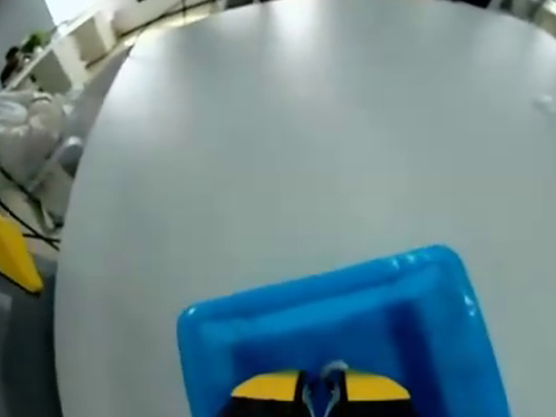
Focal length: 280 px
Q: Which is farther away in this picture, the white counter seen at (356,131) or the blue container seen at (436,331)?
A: the white counter
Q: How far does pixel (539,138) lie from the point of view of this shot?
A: 199 mm
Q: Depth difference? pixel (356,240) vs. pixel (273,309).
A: 59 mm
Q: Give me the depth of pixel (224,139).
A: 238 mm
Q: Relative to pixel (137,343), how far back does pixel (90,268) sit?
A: 36 mm
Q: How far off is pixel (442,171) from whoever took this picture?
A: 190 mm
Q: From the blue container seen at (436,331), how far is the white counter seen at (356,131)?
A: 166 mm
